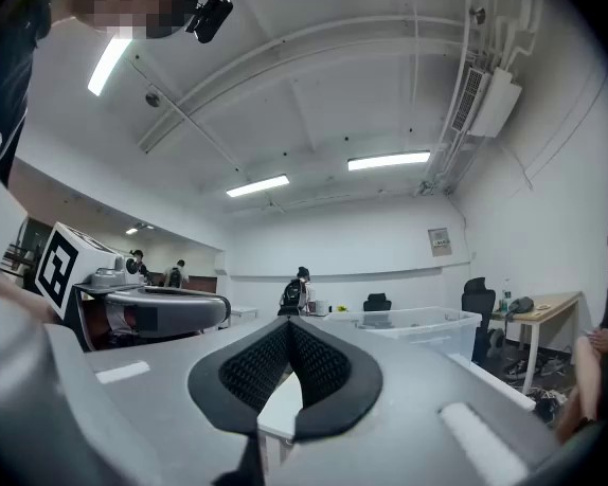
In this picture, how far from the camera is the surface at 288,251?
About 3.69 metres
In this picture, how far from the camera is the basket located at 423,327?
About 0.43 metres
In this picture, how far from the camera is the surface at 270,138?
About 2.27 metres
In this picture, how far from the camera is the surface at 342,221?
About 3.49 metres
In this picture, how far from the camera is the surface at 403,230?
About 3.04 metres
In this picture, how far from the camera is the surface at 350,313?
About 0.90 metres
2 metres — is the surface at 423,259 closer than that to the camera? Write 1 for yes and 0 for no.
0
